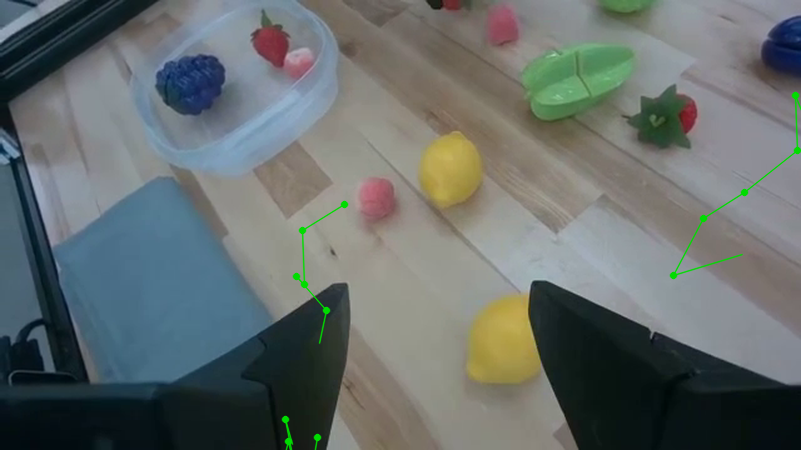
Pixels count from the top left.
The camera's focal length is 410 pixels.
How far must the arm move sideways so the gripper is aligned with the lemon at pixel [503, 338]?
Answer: 4.2 cm right, approximately.
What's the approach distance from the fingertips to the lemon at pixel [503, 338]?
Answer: Around 8.1 cm to go.
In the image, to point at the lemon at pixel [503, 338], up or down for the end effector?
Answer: Go down.
